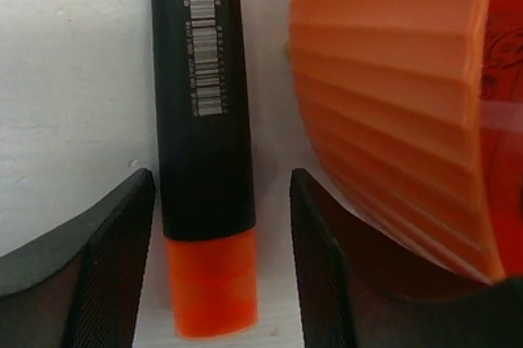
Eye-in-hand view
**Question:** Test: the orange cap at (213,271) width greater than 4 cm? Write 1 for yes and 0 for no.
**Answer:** 0

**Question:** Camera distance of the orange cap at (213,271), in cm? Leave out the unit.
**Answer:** 14.1

